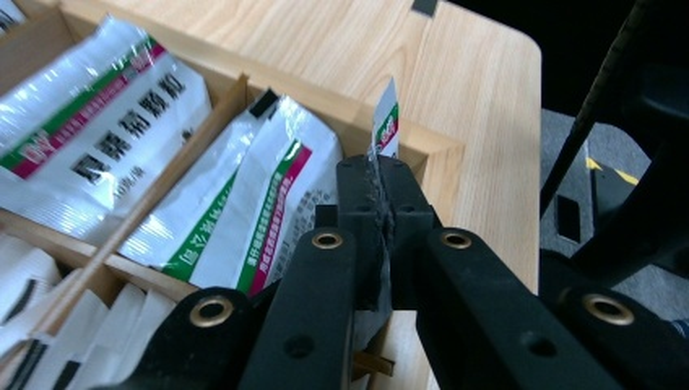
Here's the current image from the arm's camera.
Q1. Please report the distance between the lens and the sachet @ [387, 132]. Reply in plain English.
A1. About 4.2 in.

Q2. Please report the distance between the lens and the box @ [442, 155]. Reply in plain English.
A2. About 4.7 in.

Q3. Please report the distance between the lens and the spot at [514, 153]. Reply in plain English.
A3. About 9.5 in.

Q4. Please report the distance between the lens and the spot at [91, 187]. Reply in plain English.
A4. About 3.8 in.

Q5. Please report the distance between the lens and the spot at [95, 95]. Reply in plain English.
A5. About 4.0 in.

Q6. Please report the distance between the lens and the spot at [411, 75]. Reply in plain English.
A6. About 10.4 in.

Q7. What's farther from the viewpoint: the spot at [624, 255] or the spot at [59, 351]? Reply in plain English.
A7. I'd go with the spot at [624, 255].

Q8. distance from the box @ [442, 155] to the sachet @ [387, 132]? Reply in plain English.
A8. About 1.0 in apart.

